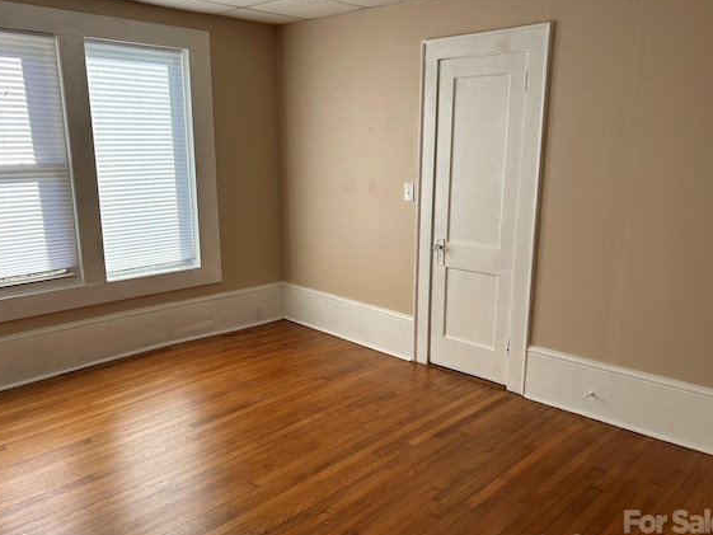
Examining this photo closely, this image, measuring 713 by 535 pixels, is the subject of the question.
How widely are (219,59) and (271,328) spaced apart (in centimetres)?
224

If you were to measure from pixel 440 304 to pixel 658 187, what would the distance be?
1.59m

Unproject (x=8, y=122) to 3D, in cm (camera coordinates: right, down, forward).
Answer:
(-215, -90, 358)

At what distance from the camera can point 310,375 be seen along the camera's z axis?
401cm

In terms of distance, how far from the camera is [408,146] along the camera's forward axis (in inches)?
162

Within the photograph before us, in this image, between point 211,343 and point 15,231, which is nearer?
point 15,231

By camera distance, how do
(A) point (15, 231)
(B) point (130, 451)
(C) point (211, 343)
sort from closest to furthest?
(B) point (130, 451) < (A) point (15, 231) < (C) point (211, 343)

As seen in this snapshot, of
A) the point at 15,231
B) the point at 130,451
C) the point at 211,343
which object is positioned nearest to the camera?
the point at 130,451

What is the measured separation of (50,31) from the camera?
365 centimetres

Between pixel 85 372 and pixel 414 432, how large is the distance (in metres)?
2.36

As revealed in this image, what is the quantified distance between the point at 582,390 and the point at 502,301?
27.9 inches

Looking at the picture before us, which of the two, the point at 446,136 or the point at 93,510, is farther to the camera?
the point at 446,136

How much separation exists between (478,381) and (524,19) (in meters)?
2.25

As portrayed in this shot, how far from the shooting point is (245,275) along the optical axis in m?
5.03

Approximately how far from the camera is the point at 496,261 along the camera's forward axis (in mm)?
3700

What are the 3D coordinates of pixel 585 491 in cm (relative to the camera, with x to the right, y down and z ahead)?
(105, 103, 266)

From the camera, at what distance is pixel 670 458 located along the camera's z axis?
294 cm

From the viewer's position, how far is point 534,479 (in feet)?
9.03

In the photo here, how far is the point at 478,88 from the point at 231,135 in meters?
2.08

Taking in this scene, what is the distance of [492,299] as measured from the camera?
3769 mm

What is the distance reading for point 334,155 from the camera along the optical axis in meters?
4.65

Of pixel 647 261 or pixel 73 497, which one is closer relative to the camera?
pixel 73 497

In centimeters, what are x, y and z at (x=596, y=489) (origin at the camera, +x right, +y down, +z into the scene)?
(111, 102, 267)
